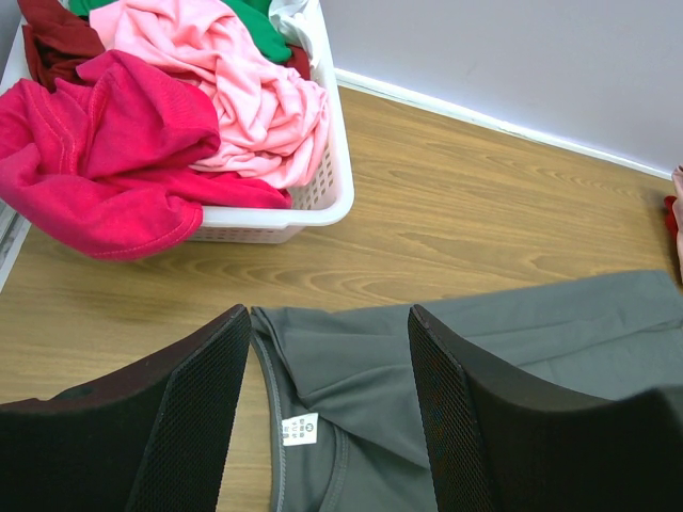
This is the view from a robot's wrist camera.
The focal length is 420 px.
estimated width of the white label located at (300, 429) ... 2.9 cm
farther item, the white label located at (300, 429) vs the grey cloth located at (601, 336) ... the grey cloth
